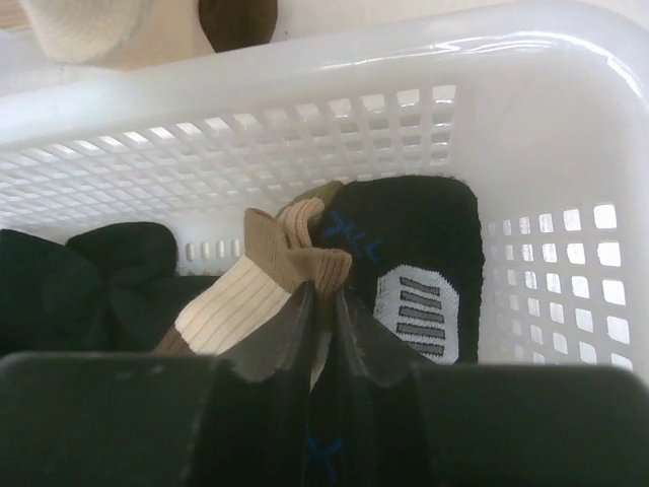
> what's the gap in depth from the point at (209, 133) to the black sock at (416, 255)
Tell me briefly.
Depth difference is 0.032 m.
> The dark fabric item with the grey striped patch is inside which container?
Basket
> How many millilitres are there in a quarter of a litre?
250 millilitres
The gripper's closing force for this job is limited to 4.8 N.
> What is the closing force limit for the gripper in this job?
The closing force is limited to 4.8 N.
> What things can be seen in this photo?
Socks, a plastic basket and gripper jaws
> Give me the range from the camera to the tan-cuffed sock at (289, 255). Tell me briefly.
It's about 0.149 m away.
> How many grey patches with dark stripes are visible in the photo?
One patch
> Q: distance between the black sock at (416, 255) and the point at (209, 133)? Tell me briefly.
Roughly 0.095 m.
